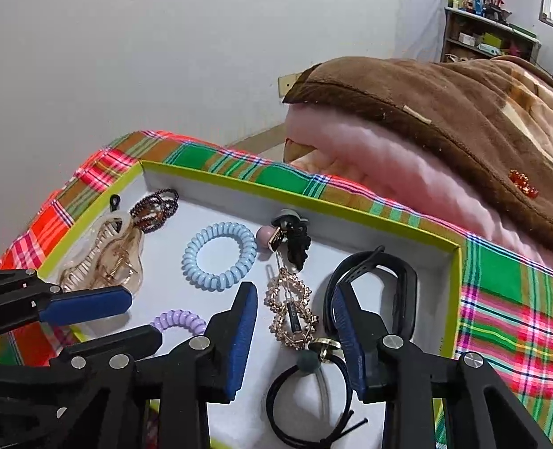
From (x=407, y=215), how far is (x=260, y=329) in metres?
0.14

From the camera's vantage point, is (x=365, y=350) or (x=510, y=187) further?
(x=510, y=187)

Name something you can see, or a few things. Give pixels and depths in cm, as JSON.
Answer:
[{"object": "gold rhinestone clip", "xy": [291, 310], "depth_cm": 15.8}]

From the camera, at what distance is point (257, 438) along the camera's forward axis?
11.1 cm

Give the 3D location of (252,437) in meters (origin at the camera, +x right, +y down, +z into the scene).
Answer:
(-0.015, 0.111, 0.112)

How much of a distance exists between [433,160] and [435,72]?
0.755 feet

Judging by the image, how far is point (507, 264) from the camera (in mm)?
156

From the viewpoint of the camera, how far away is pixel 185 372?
0.215 feet

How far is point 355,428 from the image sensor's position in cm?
10.1

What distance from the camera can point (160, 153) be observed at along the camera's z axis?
0.29 meters

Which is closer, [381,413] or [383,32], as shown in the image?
[381,413]

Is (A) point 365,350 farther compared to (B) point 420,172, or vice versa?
(B) point 420,172

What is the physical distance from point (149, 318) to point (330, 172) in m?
0.30

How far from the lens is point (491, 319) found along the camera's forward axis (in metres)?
0.13

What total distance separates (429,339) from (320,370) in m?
0.06

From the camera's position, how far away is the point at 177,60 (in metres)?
0.73

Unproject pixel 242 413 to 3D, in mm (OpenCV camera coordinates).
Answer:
(-20, 101, 121)

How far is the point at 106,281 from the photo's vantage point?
0.15 metres
